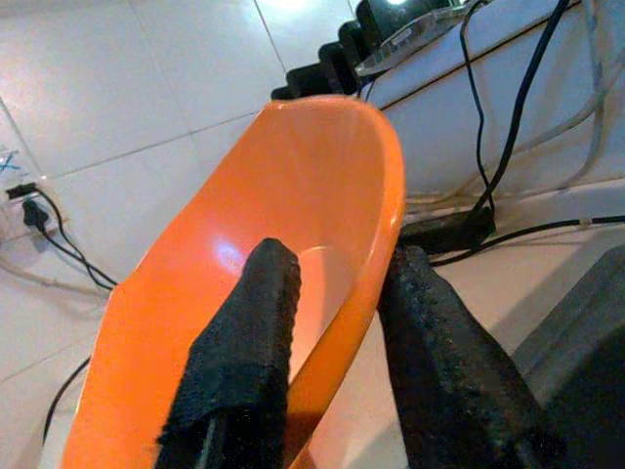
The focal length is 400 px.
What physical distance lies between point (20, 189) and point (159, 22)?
429mm

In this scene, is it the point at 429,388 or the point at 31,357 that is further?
the point at 31,357

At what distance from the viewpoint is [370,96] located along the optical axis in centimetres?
53.8

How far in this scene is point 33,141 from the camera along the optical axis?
68.0 cm

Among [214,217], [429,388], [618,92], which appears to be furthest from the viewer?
[618,92]

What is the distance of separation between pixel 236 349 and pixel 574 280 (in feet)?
1.12

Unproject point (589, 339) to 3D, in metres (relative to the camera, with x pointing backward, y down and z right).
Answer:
(-0.248, 0.069, 0.177)

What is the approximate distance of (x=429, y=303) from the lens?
0.07m

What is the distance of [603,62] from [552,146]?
8.6cm

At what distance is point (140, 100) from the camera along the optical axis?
30.60 inches

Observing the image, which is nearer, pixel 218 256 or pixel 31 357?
pixel 218 256

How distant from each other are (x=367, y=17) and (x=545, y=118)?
1.027 feet

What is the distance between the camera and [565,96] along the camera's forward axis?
35.7 centimetres

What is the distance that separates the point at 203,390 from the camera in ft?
0.19

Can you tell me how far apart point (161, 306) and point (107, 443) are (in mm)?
80

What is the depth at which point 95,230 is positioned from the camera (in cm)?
71.6

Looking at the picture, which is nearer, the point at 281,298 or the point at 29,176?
the point at 281,298

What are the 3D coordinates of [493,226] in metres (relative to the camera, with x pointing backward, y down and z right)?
(-0.462, -0.006, 0.216)

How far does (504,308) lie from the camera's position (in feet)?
1.06

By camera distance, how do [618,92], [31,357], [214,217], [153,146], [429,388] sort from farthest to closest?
1. [153,146]
2. [31,357]
3. [618,92]
4. [214,217]
5. [429,388]

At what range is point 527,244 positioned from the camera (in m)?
0.41

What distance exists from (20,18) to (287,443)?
904 mm

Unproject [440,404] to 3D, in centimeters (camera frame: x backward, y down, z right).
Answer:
(-6.1, 2.7, 2.0)
